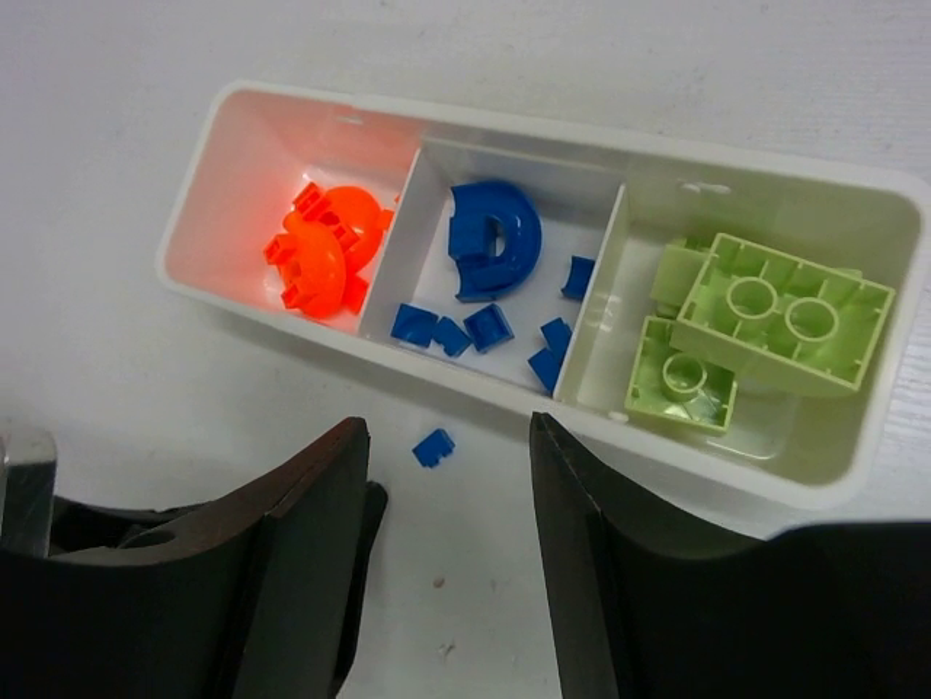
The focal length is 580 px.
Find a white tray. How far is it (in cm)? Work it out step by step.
Pixel: (616, 192)
Endpoints: (195, 151), (900, 355)
Apparent size = sqrt((900 - 195)**2 + (355 - 151)**2) = 734 px
Real size ~ 27.3 cm
Depth = focal length * real size / apparent size = 580 * 27.3 / 734 = 21.6 cm
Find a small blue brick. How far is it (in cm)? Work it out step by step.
Pixel: (438, 444)
Endpoints: (418, 461), (449, 436)
Apparent size = sqrt((449 - 418)**2 + (461 - 436)**2) = 40 px
Real size ~ 1.8 cm
Depth = focal length * real size / apparent size = 580 * 1.8 / 40 = 26.1 cm
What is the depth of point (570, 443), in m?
0.119
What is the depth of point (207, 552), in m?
0.065
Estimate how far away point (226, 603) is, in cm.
6.3
